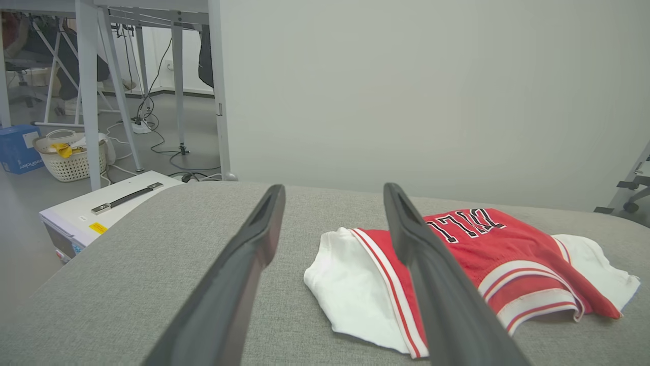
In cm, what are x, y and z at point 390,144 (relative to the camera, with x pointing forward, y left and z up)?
(65.1, -17.4, 8.1)

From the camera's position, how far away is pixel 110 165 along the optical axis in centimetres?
113.2

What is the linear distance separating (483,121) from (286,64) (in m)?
0.50

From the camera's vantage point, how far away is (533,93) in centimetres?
56.8

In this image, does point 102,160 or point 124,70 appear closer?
point 102,160

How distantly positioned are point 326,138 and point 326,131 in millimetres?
16

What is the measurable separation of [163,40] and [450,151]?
2.71 metres

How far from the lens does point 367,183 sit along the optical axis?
707 millimetres

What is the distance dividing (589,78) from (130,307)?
3.052 feet

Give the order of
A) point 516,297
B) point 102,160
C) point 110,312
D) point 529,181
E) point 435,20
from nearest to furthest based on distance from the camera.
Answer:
point 110,312 < point 516,297 < point 435,20 < point 529,181 < point 102,160

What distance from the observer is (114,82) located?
3.306ft

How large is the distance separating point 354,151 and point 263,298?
482 millimetres

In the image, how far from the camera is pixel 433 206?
454mm

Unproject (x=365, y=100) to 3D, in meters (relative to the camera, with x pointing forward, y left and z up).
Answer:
(0.611, -0.100, 0.183)

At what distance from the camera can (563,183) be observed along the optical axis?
657 mm

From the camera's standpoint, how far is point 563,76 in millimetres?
547

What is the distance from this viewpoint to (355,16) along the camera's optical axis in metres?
0.54

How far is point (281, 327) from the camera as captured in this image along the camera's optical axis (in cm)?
22.6

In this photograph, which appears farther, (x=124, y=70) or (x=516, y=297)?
(x=124, y=70)

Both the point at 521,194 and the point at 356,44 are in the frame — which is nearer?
the point at 356,44

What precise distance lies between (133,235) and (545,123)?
0.87m

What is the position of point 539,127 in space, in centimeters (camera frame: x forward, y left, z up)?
(59.9, -53.5, 11.9)

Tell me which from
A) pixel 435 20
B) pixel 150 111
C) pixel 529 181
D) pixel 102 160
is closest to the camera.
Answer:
pixel 435 20
